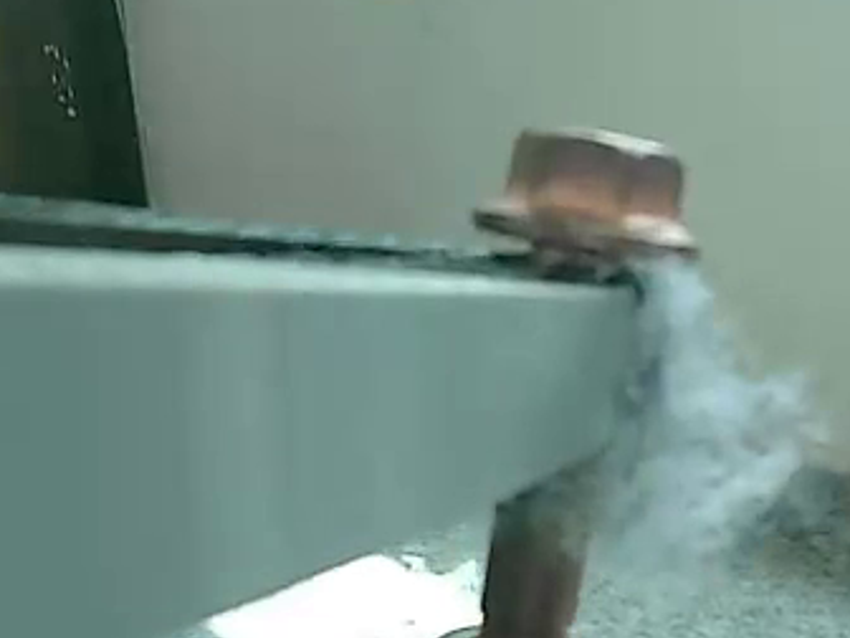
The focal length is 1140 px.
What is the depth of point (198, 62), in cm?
66.7
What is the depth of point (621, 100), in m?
0.510
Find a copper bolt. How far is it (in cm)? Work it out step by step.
Location: (595, 193)
Edges: (583, 253), (595, 130)
Span in pixels = √((595 - 583)² + (253 - 130)²) = 124 px
Real span ≈ 1.1 cm
Depth = focal length × real span / span in pixels = 1140 × 1.1 / 124 = 10.1 cm
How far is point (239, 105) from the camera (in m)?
0.659
